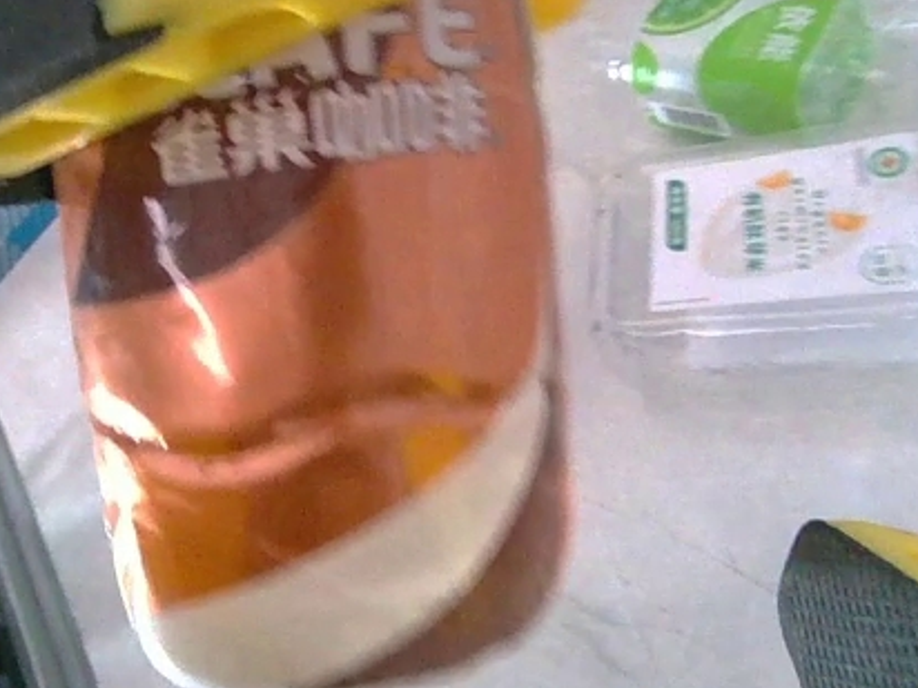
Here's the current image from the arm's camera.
Which half of the frame is the better place to drop a tool that must not touch the white-label bottle located at (x=772, y=230), right or left? -> left
Is it wrong to say that the brown-label bottle located at (x=301, y=375) sits right of the green-label bottle located at (x=736, y=52) from the camera's point of view? -> yes
Does nudging the brown-label bottle located at (x=301, y=375) on its left side, as the camera sees it, move it farther or closer, relative to the white-label bottle located at (x=772, y=230)? -> closer
To push the green-label bottle located at (x=736, y=52) off the nearer of the photo's left and right edges, which side of it do I poke, left or right? -> left
If both were the same real size, which would look smaller in the photo: the brown-label bottle located at (x=301, y=375) or the green-label bottle located at (x=736, y=52)? -> the green-label bottle
